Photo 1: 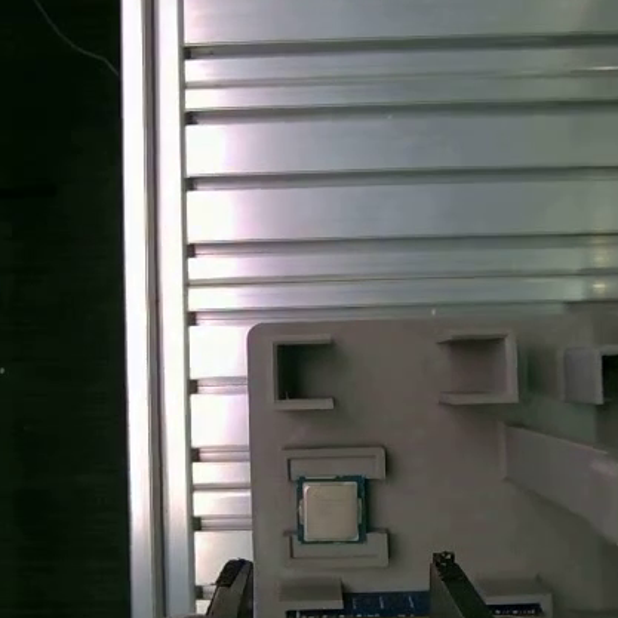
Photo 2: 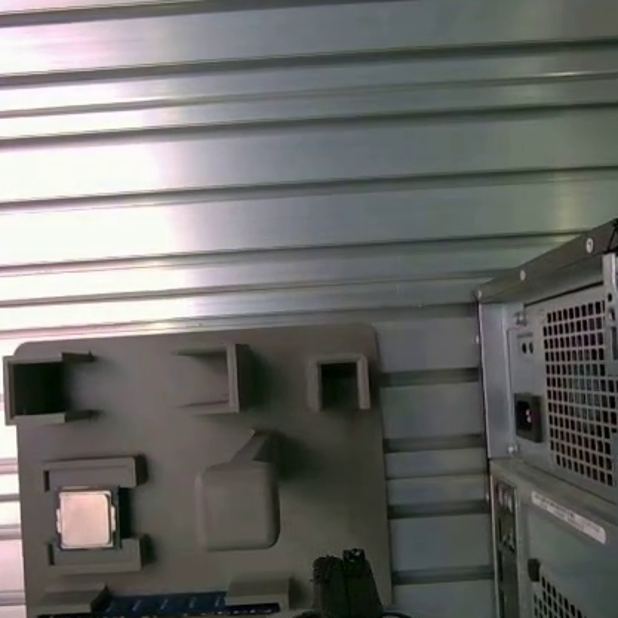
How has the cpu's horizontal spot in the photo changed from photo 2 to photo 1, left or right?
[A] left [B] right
B
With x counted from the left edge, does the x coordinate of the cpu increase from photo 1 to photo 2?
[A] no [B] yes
A
